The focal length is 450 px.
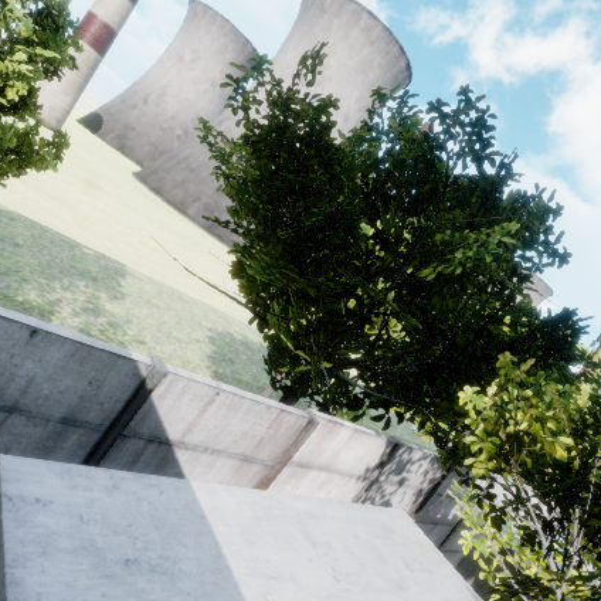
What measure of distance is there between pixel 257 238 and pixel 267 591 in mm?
7114

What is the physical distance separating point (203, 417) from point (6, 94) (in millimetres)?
9052

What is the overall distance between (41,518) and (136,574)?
2.21ft

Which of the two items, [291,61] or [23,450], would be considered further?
[291,61]

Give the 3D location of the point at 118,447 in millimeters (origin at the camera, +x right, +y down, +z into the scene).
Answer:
(-2149, 1726, 5380)

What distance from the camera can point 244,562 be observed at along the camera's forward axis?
140 inches

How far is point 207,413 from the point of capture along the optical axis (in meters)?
5.84

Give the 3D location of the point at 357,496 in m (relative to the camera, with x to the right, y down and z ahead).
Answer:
(1.17, 3.97, 9.24)

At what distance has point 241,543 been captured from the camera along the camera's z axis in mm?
3741

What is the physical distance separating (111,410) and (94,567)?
8.44 ft

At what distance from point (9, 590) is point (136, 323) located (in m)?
15.6

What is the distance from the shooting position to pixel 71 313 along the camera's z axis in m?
14.3

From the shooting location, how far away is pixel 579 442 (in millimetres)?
7908

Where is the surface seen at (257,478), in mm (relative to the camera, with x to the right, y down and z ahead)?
(-670, 2757, 7089)

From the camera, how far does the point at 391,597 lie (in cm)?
447

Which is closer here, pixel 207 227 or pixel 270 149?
pixel 270 149

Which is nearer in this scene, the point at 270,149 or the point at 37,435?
the point at 37,435

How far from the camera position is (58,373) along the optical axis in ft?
14.9

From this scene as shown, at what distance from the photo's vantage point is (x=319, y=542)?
4517 mm

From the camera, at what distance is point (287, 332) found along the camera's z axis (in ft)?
31.7

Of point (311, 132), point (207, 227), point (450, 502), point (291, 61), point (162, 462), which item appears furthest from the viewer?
point (291, 61)

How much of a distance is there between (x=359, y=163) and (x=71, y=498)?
751cm

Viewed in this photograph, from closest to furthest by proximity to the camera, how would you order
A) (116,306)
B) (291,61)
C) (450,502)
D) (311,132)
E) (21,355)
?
(21,355)
(311,132)
(450,502)
(116,306)
(291,61)
